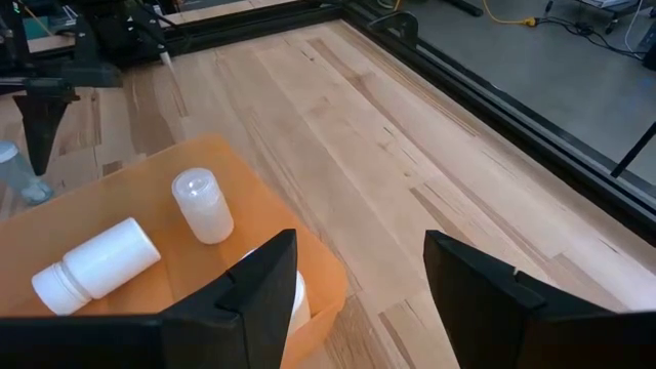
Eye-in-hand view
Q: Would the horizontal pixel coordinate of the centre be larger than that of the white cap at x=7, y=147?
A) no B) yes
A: B
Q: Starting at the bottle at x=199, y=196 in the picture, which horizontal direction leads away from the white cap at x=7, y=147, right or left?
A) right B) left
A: A
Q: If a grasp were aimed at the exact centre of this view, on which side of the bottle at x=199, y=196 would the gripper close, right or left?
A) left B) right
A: B
